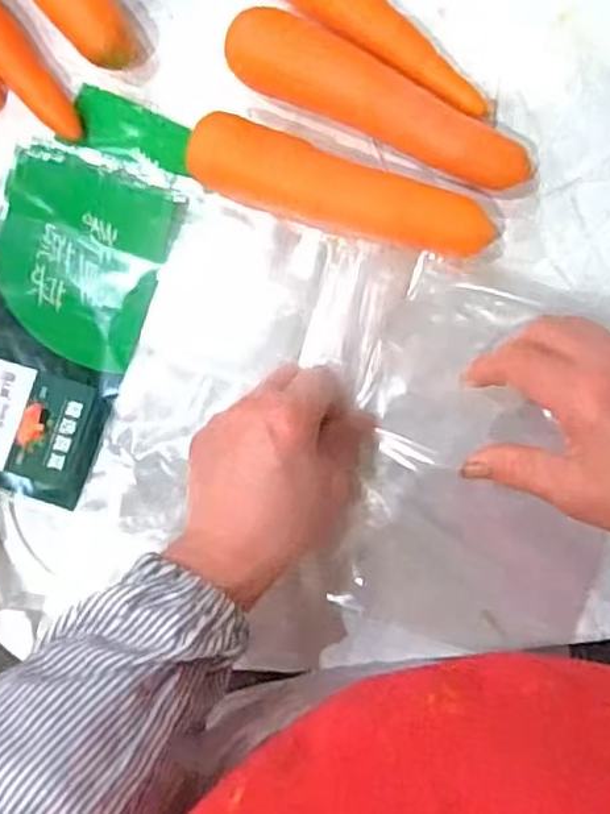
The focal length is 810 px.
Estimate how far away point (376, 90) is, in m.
0.42
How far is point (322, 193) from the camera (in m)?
0.42
